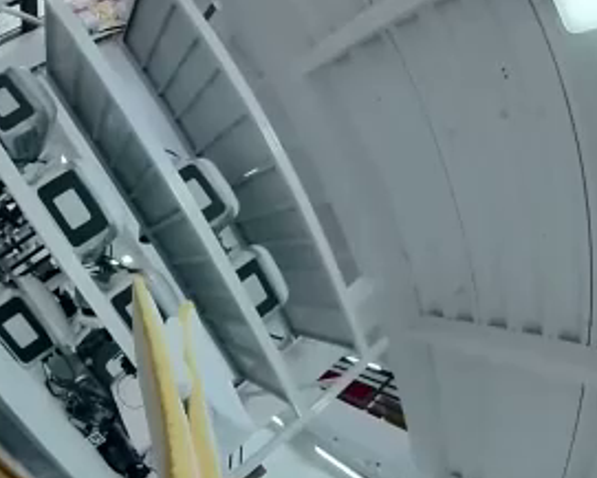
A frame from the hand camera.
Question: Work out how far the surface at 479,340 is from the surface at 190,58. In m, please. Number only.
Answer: 2.25

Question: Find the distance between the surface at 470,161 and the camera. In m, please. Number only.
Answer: 1.93

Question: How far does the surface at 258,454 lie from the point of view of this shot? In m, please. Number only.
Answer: 1.15

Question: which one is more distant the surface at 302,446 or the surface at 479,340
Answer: surface at 302,446

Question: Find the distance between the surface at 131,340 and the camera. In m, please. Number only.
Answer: 0.90

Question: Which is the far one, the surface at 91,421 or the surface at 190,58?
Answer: surface at 190,58

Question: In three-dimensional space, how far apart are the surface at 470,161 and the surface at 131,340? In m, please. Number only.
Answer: 1.93

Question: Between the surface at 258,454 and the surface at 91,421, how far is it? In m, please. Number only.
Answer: 0.71

